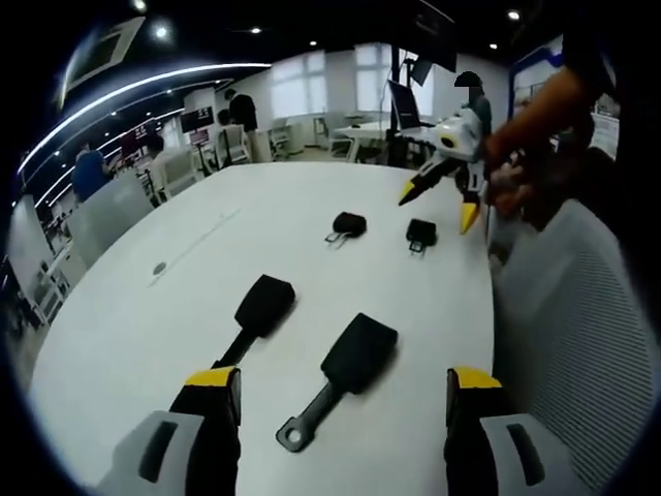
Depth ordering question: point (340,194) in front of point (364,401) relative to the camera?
No.
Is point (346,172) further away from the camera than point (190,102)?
No.
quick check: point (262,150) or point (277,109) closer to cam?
point (262,150)
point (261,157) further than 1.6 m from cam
Yes.
